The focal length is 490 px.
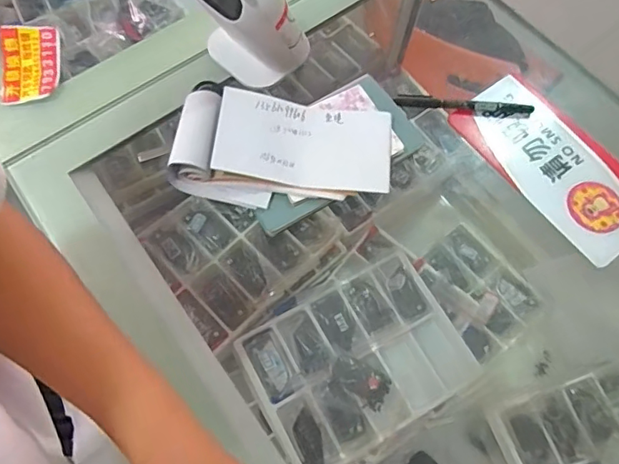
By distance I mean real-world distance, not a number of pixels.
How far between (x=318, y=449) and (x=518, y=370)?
0.335 m

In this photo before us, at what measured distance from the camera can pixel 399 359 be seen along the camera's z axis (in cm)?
58.6

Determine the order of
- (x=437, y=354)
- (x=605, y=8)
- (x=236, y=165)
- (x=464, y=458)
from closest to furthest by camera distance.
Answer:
(x=236, y=165)
(x=437, y=354)
(x=464, y=458)
(x=605, y=8)

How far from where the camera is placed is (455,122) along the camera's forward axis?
20.04 inches

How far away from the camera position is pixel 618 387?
647 millimetres

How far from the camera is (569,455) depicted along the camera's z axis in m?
0.621

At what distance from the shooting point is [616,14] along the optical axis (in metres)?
1.660

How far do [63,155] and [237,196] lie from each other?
0.188 meters

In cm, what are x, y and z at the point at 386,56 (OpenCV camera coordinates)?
(11.8, -26.9, 75.4)

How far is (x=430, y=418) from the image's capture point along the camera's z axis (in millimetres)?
670

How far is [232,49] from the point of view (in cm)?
53.5

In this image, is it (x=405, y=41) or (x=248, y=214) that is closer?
(x=248, y=214)

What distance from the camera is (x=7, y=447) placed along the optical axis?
0.211 meters

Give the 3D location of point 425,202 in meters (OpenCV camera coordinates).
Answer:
(0.182, -0.047, 0.789)

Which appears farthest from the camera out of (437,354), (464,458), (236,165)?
(464,458)

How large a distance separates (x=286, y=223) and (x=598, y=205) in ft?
0.964

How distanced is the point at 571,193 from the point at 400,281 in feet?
0.714

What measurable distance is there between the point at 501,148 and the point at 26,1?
739 millimetres

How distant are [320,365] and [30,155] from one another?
381 mm

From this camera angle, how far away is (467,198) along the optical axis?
770 mm

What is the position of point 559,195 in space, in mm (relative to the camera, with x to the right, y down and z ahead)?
(236, -35, 478)

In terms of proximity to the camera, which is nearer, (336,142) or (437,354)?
(336,142)

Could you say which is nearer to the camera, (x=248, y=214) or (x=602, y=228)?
(x=602, y=228)
